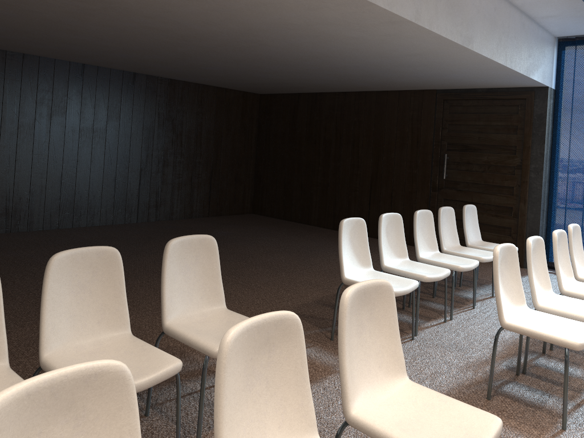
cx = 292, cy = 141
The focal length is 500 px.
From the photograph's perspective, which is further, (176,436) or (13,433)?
(176,436)

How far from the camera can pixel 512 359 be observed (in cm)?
364

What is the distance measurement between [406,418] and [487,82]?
5575 millimetres

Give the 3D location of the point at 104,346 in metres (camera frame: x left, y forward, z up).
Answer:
(0.87, 2.31, -0.95)

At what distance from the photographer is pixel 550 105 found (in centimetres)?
677

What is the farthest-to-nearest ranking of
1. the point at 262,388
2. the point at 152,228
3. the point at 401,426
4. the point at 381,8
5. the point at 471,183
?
the point at 152,228 → the point at 471,183 → the point at 381,8 → the point at 401,426 → the point at 262,388

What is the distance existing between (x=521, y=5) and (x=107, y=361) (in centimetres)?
563

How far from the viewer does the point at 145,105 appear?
8293mm

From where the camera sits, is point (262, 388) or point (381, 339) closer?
point (262, 388)

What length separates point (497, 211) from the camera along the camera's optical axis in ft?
23.2

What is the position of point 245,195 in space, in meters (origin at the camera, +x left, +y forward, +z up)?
(0.94, 10.09, -1.08)

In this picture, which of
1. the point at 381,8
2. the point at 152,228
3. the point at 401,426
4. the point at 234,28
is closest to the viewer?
the point at 401,426

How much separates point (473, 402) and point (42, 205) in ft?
20.6

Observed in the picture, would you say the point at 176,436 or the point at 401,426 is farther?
the point at 176,436

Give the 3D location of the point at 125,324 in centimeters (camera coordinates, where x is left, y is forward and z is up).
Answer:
(81, 243, -89)

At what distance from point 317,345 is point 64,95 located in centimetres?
550

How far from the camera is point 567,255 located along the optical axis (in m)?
4.19

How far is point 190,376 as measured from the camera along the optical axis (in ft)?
9.99

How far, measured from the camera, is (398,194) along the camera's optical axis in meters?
8.03

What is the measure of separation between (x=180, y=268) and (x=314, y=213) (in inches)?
256

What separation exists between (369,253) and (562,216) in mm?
3944

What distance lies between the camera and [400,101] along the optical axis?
8097 millimetres

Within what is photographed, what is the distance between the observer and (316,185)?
361 inches
